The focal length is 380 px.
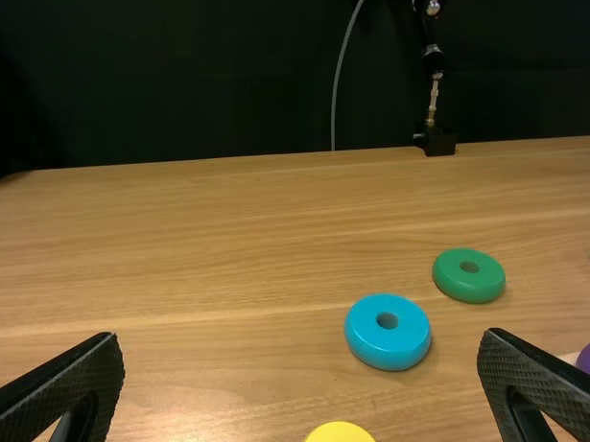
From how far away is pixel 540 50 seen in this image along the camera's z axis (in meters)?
0.662

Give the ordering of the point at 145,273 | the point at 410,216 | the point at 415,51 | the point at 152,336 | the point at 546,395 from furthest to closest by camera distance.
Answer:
the point at 415,51 > the point at 410,216 > the point at 145,273 > the point at 152,336 > the point at 546,395

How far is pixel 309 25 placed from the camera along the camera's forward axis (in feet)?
1.979

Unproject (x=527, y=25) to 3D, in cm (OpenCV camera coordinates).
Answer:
(40.2, -33.9, 64.0)

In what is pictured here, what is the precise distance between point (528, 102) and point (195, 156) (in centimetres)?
63.9

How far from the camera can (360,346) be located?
259 mm

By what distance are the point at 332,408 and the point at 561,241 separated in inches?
11.94

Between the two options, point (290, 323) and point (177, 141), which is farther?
point (177, 141)

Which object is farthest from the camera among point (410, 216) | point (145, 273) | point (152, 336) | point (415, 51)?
point (415, 51)

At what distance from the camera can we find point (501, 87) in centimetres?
69.1

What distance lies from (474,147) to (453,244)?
0.990ft

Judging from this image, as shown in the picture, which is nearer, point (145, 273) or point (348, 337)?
point (348, 337)

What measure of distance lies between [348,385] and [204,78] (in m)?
0.551

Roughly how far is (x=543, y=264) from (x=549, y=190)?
0.565 ft

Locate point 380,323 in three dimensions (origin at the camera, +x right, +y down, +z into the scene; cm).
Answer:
(6.3, 7.6, 27.8)

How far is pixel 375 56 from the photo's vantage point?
0.637 m

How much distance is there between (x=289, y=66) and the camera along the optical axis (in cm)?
63.2

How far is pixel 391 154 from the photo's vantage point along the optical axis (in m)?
0.593

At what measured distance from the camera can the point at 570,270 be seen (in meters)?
0.340

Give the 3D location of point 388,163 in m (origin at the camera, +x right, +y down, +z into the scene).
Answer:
(0.140, -0.087, 0.563)

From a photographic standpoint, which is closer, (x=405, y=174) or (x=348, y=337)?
(x=348, y=337)

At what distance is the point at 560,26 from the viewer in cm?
64.4

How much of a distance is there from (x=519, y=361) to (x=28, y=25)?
0.750 meters
